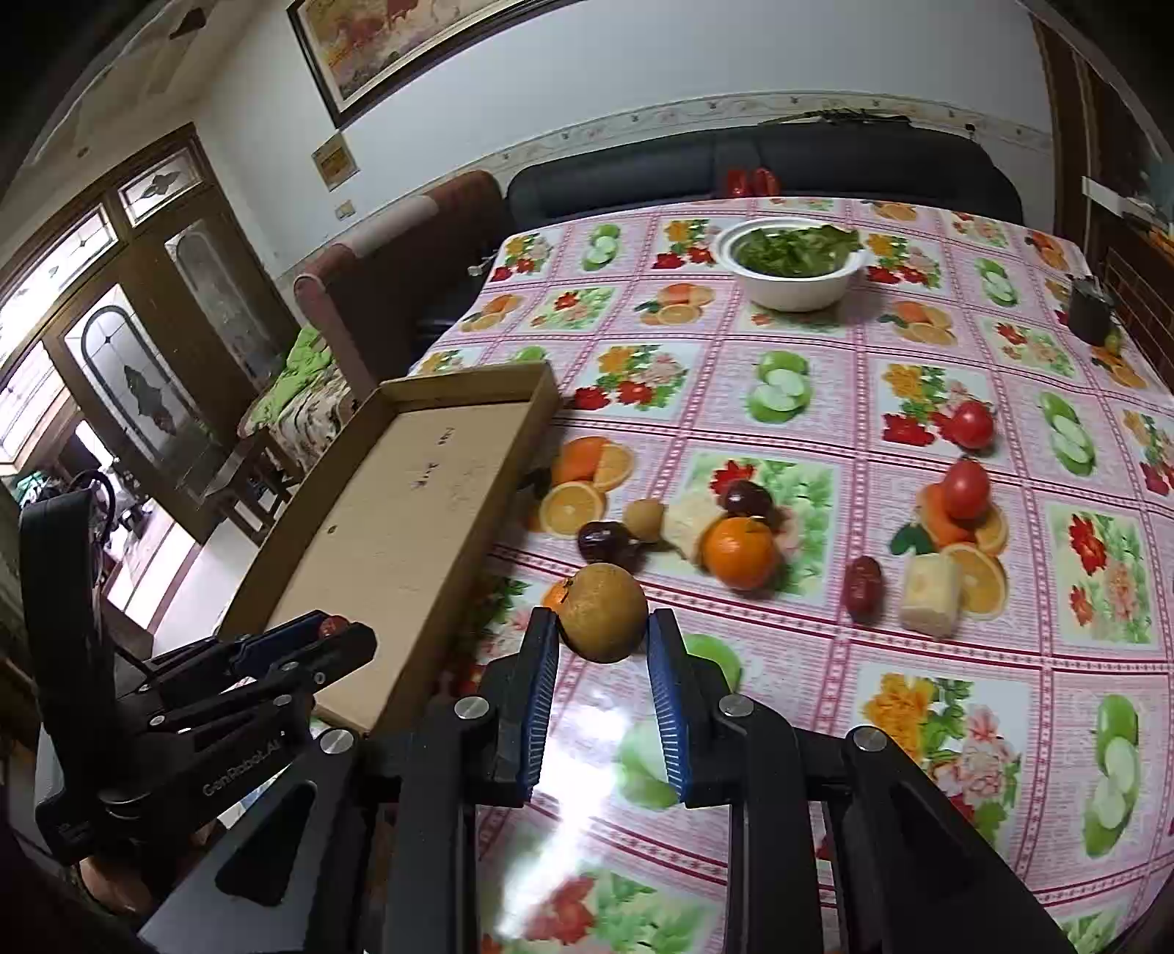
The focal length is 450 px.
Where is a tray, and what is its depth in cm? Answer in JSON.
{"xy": [412, 528], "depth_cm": 31.1}
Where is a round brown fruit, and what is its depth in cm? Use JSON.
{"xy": [604, 611], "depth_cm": 11.8}
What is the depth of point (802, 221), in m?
0.368
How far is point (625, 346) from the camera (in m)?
0.398
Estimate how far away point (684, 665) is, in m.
0.091
